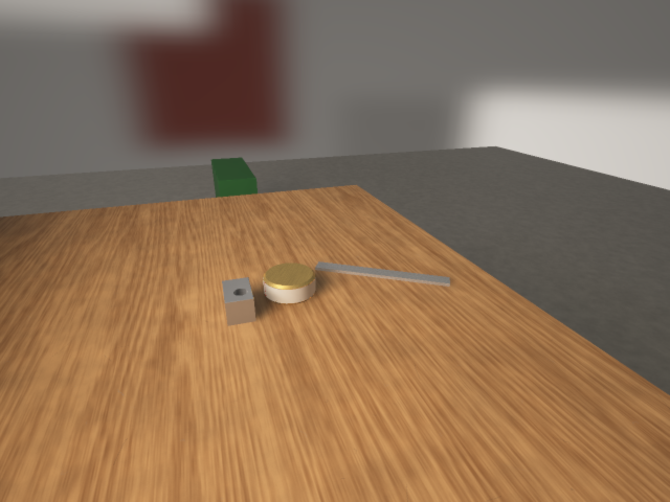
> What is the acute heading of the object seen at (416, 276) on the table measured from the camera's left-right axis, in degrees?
14
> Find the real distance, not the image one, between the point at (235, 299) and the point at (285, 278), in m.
0.094
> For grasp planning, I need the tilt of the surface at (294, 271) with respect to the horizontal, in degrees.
0
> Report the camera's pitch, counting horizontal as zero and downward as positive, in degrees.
25
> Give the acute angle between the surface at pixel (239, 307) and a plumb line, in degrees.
0
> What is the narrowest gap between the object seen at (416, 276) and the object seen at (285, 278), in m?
0.045
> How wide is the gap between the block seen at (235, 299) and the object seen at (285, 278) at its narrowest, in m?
0.023
